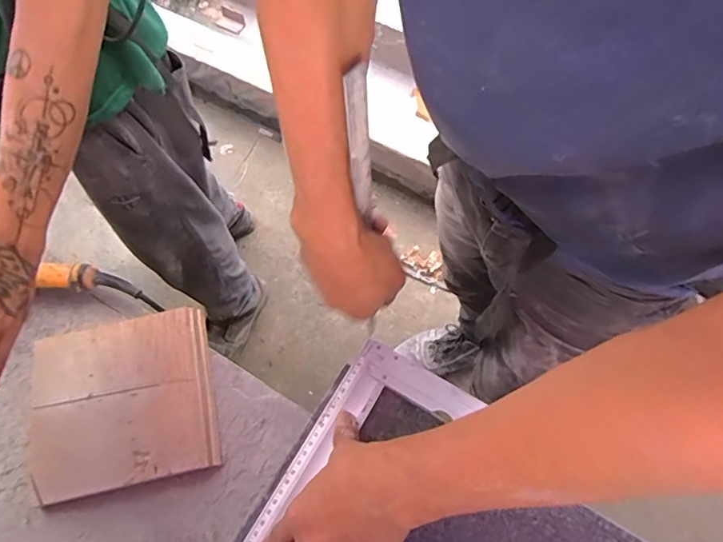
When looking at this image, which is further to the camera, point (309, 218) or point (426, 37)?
point (309, 218)

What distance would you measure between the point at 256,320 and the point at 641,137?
1216mm

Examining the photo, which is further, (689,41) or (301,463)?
(301,463)

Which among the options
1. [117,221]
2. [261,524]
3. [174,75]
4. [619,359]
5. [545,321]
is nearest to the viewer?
[619,359]

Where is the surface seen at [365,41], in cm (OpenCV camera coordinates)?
(0.2, -15.6, 34.4)

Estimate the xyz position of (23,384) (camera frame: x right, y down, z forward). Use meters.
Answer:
(-0.367, 0.123, 0.536)

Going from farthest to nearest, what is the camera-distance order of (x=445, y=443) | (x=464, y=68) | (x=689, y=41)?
1. (x=445, y=443)
2. (x=464, y=68)
3. (x=689, y=41)

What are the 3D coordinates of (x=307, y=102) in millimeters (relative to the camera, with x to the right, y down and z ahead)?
(-36, -113, 338)

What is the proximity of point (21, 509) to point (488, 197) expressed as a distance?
0.543m

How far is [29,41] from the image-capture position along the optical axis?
382mm

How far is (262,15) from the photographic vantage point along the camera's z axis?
32.1cm

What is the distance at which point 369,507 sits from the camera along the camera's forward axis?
0.345 metres

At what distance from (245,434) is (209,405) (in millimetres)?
48

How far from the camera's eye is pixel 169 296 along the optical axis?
56.02 inches

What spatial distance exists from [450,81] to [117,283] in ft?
1.416

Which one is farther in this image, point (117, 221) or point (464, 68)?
point (117, 221)

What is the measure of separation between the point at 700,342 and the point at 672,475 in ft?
0.185

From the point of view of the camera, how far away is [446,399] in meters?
0.492

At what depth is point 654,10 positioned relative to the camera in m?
0.179

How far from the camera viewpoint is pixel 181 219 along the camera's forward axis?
2.800 ft

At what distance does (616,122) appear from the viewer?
0.229m

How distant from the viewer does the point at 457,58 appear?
279mm

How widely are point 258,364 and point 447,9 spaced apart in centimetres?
119.3
